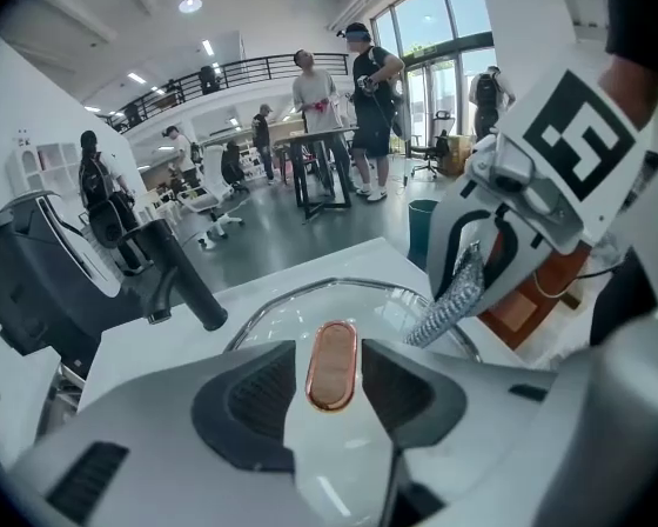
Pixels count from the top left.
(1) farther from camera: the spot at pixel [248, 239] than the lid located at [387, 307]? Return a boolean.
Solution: True
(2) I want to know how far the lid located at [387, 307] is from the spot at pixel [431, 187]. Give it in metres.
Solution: Approx. 2.45 m
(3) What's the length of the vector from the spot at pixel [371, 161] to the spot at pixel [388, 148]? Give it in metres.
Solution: Approx. 0.22 m
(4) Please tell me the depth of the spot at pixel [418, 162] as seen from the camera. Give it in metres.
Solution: Approx. 2.62 m
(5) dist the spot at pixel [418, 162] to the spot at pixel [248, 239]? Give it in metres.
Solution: Approx. 3.01 m
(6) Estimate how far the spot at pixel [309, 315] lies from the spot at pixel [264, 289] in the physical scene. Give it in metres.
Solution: Approx. 0.11 m
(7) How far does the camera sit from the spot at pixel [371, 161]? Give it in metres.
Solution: Approx. 1.67 m
